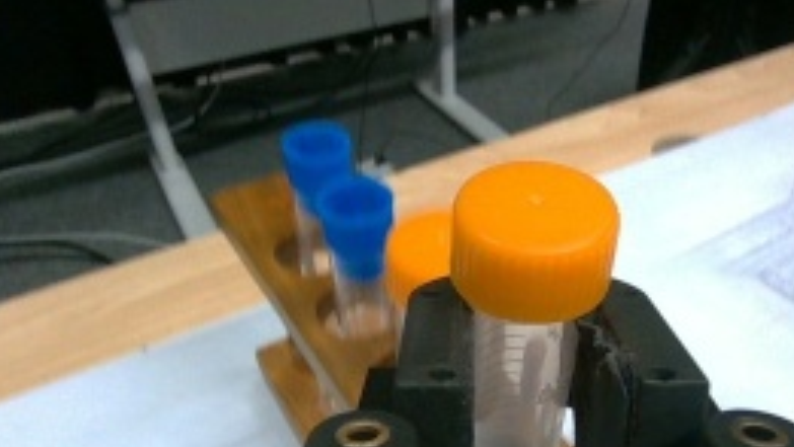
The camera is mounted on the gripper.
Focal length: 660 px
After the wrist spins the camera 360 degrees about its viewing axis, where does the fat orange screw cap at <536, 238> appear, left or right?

right

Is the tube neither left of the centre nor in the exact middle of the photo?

yes

